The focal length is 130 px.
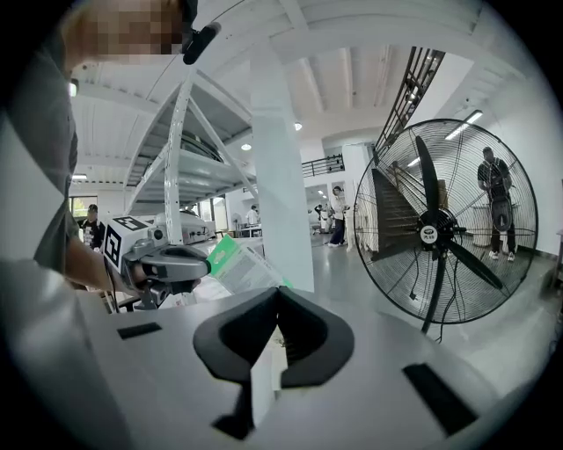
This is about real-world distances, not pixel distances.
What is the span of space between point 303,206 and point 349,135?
6.069 m

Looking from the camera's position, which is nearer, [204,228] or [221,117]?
[221,117]

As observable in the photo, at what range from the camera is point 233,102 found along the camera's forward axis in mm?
634

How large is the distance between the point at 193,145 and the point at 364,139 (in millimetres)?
6387

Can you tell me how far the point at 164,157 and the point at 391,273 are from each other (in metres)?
1.063

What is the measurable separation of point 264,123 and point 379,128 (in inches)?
241.26

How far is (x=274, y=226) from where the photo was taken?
0.706 m

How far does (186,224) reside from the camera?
2.726 ft

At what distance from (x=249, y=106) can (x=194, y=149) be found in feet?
1.647

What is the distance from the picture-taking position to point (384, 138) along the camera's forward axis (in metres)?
3.559

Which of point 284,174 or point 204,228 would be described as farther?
point 204,228

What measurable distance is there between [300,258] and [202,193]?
0.978 meters

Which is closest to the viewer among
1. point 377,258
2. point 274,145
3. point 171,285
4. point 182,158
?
point 171,285

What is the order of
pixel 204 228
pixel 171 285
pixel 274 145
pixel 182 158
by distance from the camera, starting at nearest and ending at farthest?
pixel 171 285
pixel 182 158
pixel 274 145
pixel 204 228

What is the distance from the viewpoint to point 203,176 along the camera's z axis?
2.259 feet

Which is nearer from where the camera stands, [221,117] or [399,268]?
[399,268]

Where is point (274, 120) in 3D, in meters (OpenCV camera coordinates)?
(-0.041, -0.590, 0.664)

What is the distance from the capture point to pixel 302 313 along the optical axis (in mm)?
73

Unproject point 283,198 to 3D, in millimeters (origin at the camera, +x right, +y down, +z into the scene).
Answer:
(9, -125, 683)

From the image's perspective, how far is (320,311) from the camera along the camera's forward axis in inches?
2.64

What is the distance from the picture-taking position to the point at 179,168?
1.673 ft

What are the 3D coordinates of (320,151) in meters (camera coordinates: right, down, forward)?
(1.710, -3.127, 5.365)

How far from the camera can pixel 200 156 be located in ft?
1.552
